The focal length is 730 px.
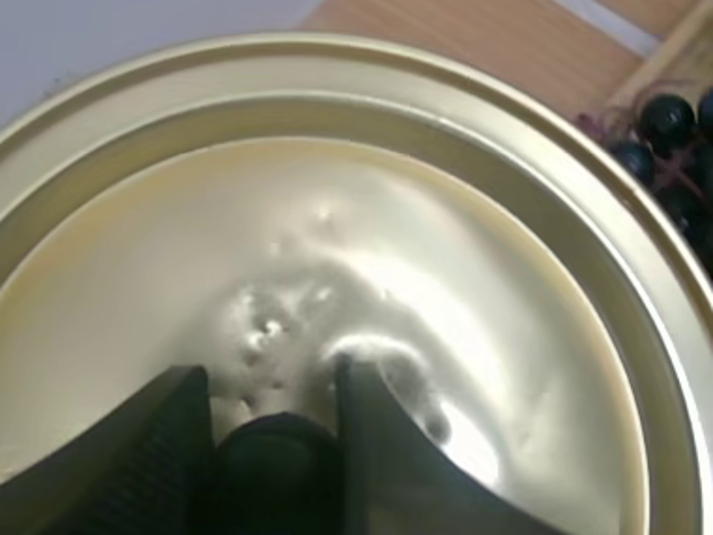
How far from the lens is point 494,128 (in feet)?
0.469

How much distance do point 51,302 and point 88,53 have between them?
15.6cm

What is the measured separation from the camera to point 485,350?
0.147 metres

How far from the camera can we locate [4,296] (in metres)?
0.148

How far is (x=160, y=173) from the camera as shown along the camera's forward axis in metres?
0.150

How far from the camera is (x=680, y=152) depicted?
276 millimetres

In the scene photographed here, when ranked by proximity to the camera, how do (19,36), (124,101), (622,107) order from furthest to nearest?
(622,107) > (19,36) > (124,101)

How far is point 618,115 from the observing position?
0.296m

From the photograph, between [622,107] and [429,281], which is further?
[622,107]

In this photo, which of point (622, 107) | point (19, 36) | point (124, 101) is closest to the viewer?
point (124, 101)

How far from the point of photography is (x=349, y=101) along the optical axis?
0.145 m

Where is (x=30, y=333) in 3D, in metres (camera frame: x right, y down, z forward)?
(-0.066, 0.013, 0.148)

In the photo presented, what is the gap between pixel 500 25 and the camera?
35.0 centimetres

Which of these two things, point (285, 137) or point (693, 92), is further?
point (693, 92)

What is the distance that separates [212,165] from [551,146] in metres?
0.068

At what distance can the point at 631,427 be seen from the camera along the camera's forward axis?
143 mm

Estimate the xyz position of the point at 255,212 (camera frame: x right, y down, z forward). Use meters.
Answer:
(-0.021, -0.011, 0.150)

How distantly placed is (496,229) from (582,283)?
20 millimetres

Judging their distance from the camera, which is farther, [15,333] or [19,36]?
[19,36]

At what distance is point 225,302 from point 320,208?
2.7 cm

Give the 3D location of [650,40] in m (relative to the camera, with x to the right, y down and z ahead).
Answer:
(0.139, -0.107, 0.337)
